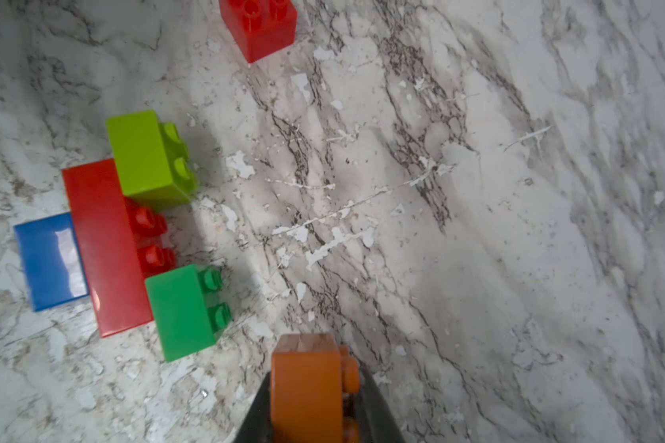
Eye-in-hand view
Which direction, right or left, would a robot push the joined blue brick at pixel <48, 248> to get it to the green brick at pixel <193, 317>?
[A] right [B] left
A
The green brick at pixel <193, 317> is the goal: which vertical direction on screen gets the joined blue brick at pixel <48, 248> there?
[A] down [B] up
A
